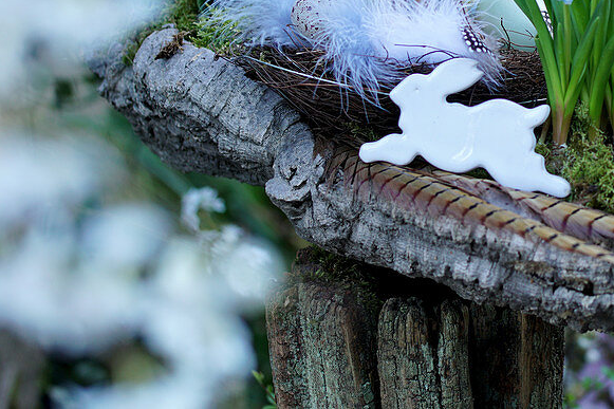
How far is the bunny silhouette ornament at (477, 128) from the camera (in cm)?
184.2
